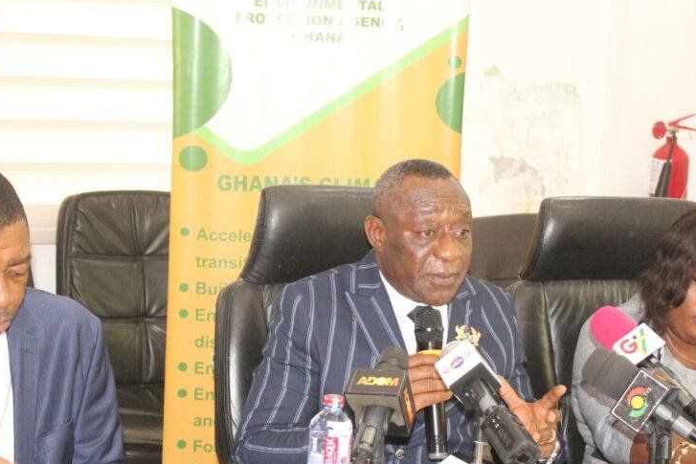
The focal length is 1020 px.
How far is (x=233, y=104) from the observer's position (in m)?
3.52

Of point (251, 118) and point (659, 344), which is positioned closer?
point (659, 344)

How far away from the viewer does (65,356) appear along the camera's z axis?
222cm

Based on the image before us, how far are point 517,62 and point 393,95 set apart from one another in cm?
128

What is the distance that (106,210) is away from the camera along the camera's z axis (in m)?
3.97

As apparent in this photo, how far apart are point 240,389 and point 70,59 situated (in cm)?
210

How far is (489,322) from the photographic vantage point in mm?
2638

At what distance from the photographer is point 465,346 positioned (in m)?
1.82

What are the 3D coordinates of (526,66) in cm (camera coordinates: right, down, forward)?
(83, -77, 478)

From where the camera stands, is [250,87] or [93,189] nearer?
[250,87]

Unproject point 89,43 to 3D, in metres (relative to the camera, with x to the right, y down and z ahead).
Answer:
(-1.05, -0.76, 4.13)

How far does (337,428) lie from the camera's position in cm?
201

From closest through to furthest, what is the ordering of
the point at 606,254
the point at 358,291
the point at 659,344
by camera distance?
1. the point at 659,344
2. the point at 358,291
3. the point at 606,254

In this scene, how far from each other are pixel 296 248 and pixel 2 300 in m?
0.85

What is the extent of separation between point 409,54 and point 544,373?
4.25 feet

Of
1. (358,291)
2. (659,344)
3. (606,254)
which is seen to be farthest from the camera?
(606,254)

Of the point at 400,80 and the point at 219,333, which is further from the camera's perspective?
the point at 400,80

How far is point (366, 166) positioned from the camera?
3.68 meters

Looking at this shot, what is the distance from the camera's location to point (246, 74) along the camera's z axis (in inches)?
139

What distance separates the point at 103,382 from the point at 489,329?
97 centimetres

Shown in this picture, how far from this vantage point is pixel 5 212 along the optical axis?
79.0 inches

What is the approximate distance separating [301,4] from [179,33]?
0.44 metres

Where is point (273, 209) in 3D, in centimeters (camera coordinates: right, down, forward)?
(-19, -6, 259)
